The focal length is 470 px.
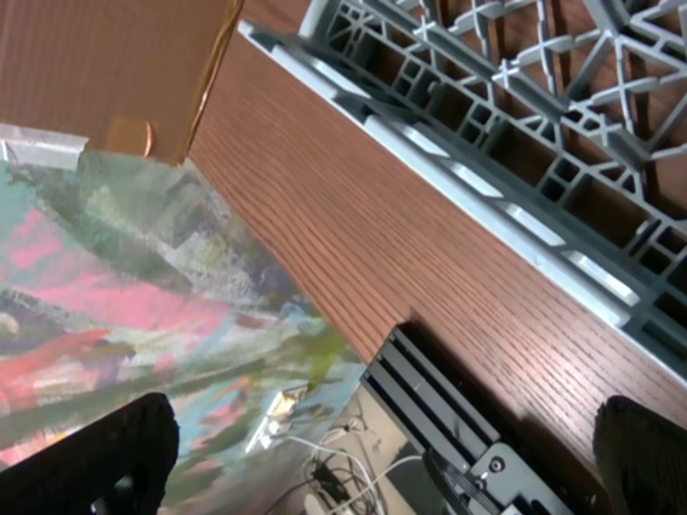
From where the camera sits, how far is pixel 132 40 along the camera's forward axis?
1.527ft

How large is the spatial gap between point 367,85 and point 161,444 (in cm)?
28.5

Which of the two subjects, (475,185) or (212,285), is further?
(212,285)

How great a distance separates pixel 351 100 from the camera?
0.273 m

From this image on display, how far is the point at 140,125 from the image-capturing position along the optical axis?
0.522 m

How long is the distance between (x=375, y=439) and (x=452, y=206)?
1.341 m

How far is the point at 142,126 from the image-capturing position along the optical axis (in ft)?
1.718

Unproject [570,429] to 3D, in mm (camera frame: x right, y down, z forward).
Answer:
(141, 107, 277)

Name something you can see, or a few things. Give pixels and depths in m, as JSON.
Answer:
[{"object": "wooden table", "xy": [391, 243], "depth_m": 0.368}]

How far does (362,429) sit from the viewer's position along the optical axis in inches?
60.76

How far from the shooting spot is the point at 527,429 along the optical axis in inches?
11.62

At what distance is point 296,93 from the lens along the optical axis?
441 millimetres

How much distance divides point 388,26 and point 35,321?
1.856ft

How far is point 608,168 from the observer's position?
247 millimetres

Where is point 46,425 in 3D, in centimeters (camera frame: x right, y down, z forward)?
(-46.1, 26.2, 75.7)

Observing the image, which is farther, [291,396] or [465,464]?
[291,396]

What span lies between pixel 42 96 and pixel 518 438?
50.3 centimetres

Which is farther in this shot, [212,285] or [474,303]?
[212,285]
